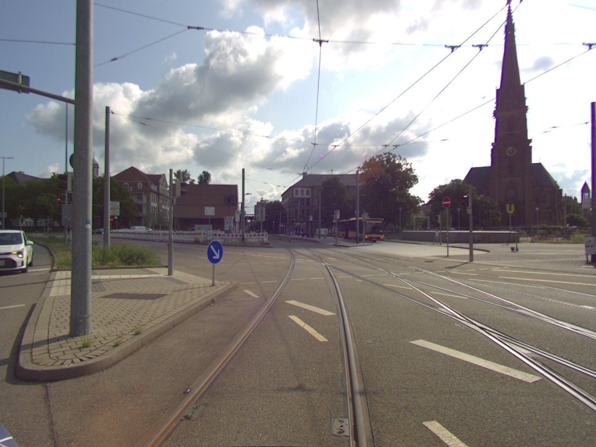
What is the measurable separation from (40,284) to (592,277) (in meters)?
16.9

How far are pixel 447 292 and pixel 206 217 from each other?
44.8 metres

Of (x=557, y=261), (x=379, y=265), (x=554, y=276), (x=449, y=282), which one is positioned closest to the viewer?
(x=449, y=282)

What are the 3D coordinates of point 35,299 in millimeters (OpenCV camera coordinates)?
(-5410, 1524, 7263)

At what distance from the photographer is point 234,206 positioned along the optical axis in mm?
51494

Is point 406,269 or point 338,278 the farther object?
point 406,269

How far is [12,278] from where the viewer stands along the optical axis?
10473 millimetres

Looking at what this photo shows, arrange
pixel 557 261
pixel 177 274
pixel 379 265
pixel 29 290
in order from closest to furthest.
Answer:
pixel 29 290 < pixel 177 274 < pixel 379 265 < pixel 557 261

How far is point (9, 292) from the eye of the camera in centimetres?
816

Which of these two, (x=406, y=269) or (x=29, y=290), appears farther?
(x=406, y=269)

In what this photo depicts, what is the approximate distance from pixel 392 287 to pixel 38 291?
862 cm

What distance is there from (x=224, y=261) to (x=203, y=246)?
48.5 feet

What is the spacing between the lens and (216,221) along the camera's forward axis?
54.9 metres

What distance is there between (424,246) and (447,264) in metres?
27.0

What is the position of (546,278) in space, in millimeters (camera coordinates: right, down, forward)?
(7976, 1706, 12654)

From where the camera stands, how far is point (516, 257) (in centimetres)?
2332

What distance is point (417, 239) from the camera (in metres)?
54.2

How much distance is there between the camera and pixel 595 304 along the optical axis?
836cm

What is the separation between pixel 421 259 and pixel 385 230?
2457 centimetres

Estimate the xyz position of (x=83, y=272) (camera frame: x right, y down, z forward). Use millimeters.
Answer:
(-7031, 1560, 11670)

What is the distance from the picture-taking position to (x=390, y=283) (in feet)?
35.4

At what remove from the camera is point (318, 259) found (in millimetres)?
19927

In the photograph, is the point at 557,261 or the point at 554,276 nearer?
the point at 554,276
